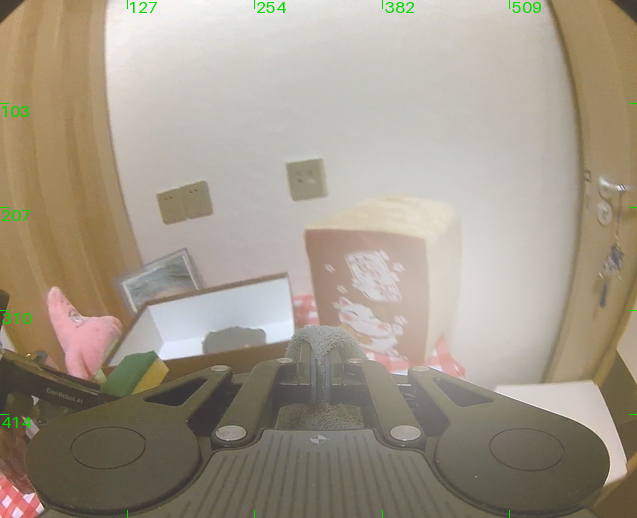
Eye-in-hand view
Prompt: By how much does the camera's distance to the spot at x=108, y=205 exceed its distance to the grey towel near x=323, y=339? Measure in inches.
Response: approximately 21.9 inches

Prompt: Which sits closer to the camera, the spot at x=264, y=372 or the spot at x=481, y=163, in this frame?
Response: the spot at x=264, y=372

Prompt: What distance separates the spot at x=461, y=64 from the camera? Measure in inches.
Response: approximately 19.0 inches

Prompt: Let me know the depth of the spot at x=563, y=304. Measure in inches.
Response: approximately 26.2 inches

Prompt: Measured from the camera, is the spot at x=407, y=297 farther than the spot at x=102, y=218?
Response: nope

